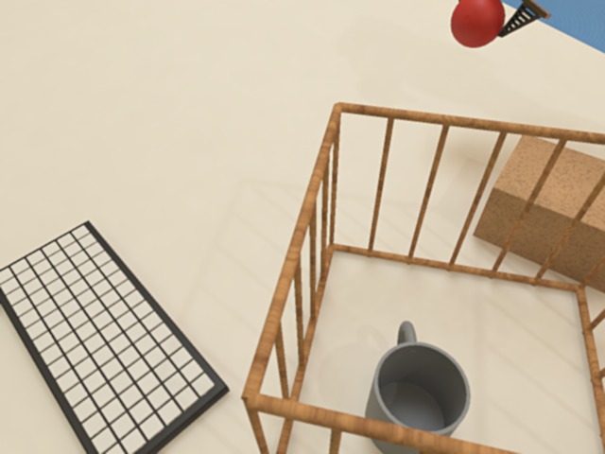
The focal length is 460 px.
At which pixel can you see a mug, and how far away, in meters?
(417, 390), 0.450 meters

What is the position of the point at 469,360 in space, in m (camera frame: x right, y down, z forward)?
(0.173, 0.139, 0.472)

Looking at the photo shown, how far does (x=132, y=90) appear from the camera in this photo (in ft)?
2.634

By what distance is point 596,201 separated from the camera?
495 mm

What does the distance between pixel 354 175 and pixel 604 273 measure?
1.064 ft

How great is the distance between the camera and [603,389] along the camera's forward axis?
0.442m

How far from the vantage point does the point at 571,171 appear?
52.6 cm

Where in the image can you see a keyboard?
[106, 346]

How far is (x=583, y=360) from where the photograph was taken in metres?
0.470

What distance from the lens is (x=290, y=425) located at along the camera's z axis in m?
0.425

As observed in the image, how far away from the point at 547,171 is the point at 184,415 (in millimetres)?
400

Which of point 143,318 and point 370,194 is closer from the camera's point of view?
point 143,318

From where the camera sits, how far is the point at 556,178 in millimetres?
519

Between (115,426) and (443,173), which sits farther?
(443,173)

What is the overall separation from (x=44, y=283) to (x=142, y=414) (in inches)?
8.16

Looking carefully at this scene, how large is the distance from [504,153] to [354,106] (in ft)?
1.234

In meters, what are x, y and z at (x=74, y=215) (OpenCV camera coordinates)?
(-0.307, -0.016, 0.613)

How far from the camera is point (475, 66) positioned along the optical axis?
0.833 m

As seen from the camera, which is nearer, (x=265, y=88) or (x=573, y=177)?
(x=573, y=177)
